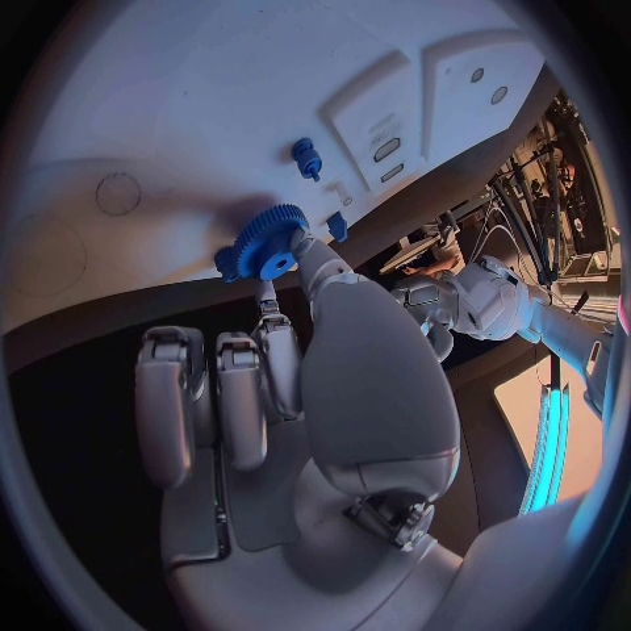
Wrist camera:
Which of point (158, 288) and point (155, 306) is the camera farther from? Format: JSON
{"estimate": "point (155, 306)"}
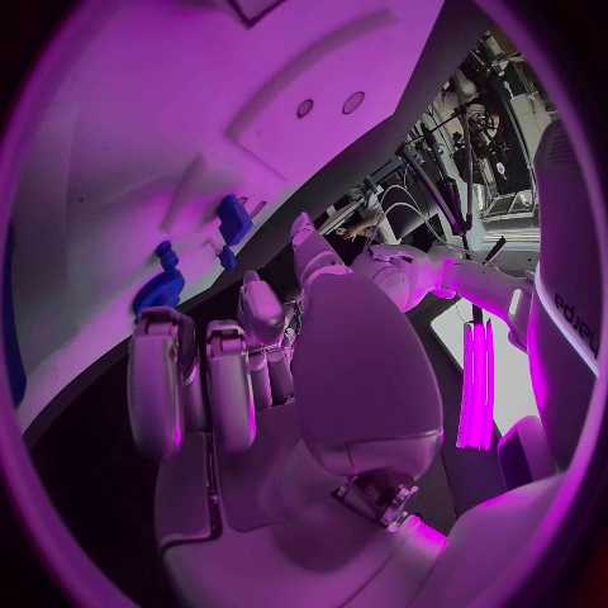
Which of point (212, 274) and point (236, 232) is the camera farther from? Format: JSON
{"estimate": "point (212, 274)"}
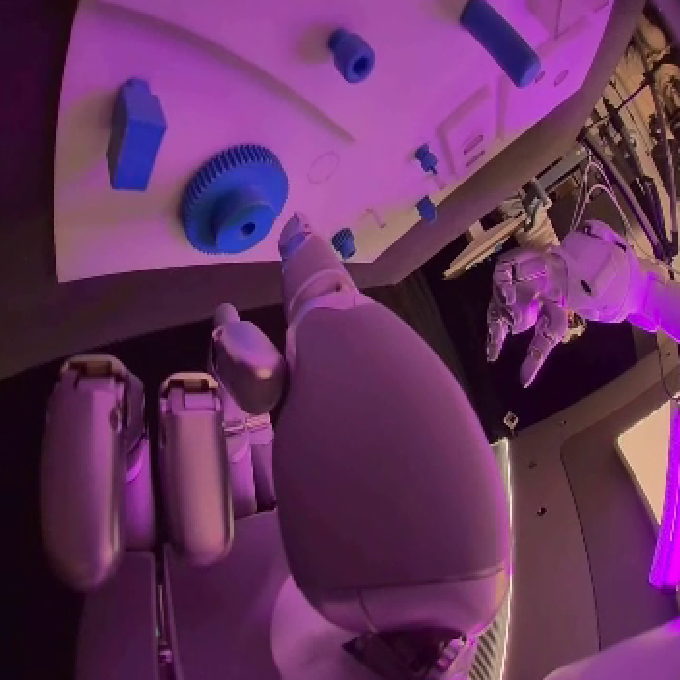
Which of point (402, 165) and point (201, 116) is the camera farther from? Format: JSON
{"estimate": "point (402, 165)"}
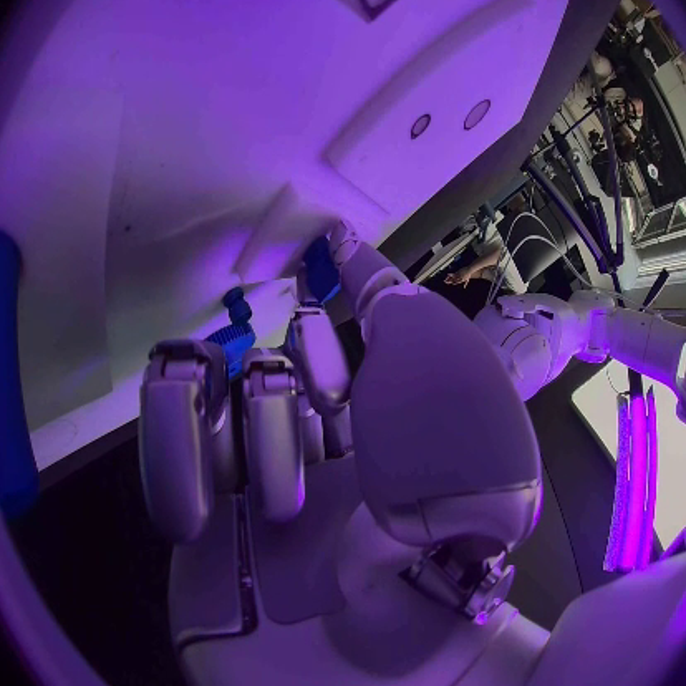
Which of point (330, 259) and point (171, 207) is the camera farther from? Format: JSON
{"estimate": "point (330, 259)"}
